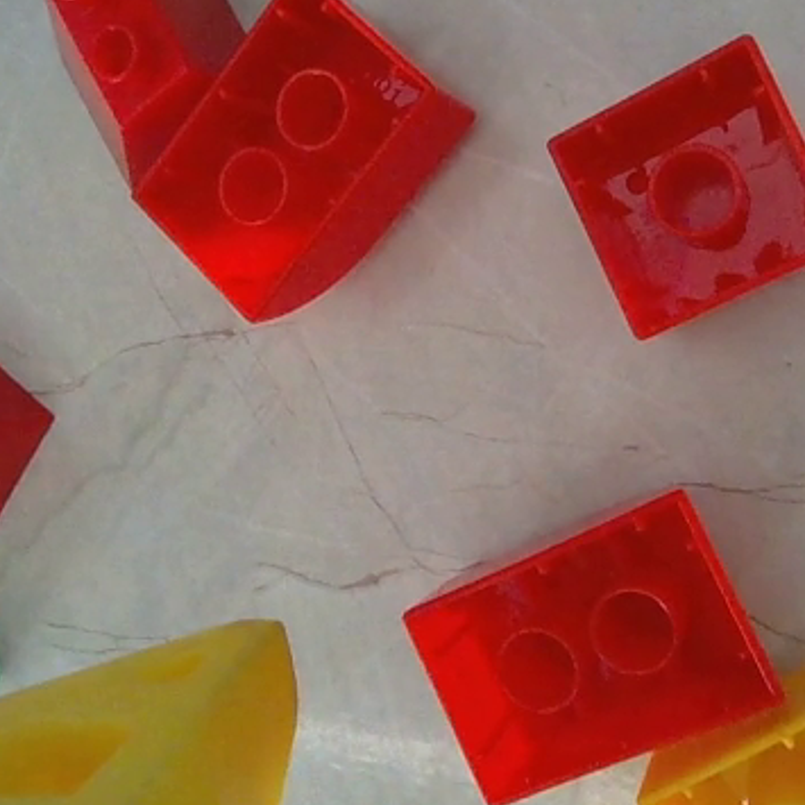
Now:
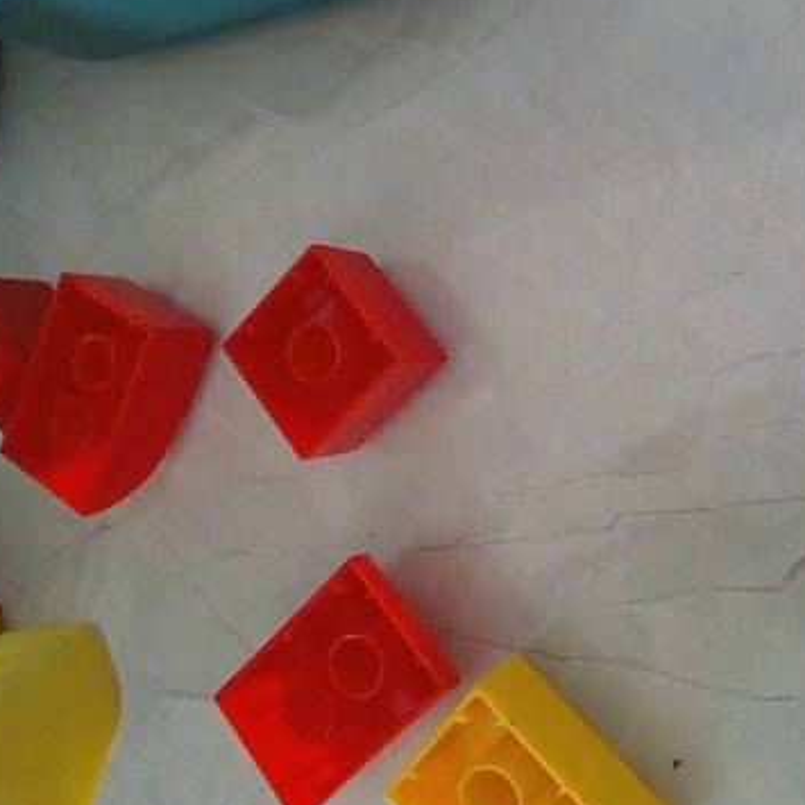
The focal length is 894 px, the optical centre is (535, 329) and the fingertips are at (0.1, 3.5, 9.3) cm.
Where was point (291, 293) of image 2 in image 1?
[684, 96]
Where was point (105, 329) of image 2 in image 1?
[344, 68]
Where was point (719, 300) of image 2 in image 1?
out of view
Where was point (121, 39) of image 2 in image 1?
out of view
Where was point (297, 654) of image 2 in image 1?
[542, 593]
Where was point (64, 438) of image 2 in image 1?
[236, 204]
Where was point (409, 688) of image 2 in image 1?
[713, 681]
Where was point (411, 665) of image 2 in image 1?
[729, 656]
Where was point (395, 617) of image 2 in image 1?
[725, 591]
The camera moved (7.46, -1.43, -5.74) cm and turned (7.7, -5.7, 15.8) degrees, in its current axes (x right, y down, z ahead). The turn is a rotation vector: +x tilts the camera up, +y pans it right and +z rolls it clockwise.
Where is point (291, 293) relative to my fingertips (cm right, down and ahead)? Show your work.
Match in image 1: (684, 96)
Lens distortion: small
Without the rotation = (684, 96) rotated by (-7.7, 5.7, -15.8) degrees = (718, 173)
Disparity in x = 718 - 291 = 427 px
Pixels from centre = 718 - 535 = 183 px
Depth = (focal length × move right - pixels from centre × move ahead) / disparity = (894 × 7.46 - 183 × (-5.74)) / 427 = (6669.24 - (-1050.42)) / 427 = 7719.66 / 427 = 18.1 cm
Right of the camera = (x - centre x) × depth / focal length = (291 - 535) × 18.1 / 894 = -4.9 cm
Down from the camera = (y - centre y) × depth / focal length = (293 - 329) × 18.1 / 894 = -0.7 cm
From the fingertips = (right, down, depth) - fingertips = (-4.9, -0.7, 18.1) - (0.1, 3.5, 9.3) = (-5.0, -4.2, 8.8) cm
Between the fingers? no
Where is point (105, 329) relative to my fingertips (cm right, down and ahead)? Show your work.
Match in image 1: (344, 68)
Lens distortion: small
Without the rotation = (344, 68) rotated by (-7.7, 5.7, -15.8) degrees = (393, 243)
Disparity in x = 393 - 105 = 288 px
Pixels from centre = 393 - 535 = -142 px
Depth = (focal length × move right - pixels from centre × move ahead) / disparity = (894 × 7.46 - (-142) × (-5.74)) / 288 = (6669.24 - 815.08) / 288 = 5854.16 / 288 = 20.3 cm
Right of the camera = (x - centre x) × depth / focal length = (105 - 535) × 20.3 / 894 = -9.8 cm
Down from the camera = (y - centre y) × depth / focal length = (329 - 329) × 20.3 / 894 = 0.0 cm
From the fingertips = (right, down, depth) - fingertips = (-9.8, 0.0, 20.3) - (0.1, 3.5, 9.3) = (-9.9, -3.5, 11.0) cm
Between the fingers? no
